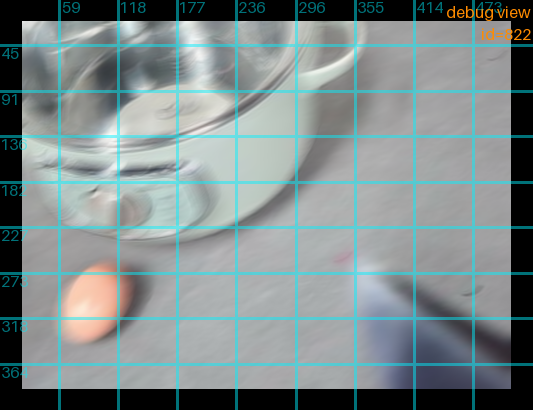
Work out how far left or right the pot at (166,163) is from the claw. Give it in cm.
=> 2.0 centimeters to the left
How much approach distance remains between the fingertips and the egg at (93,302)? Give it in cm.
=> 21.1 centimeters
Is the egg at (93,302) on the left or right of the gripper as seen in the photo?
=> left
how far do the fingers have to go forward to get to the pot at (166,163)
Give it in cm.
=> 20.7 centimeters
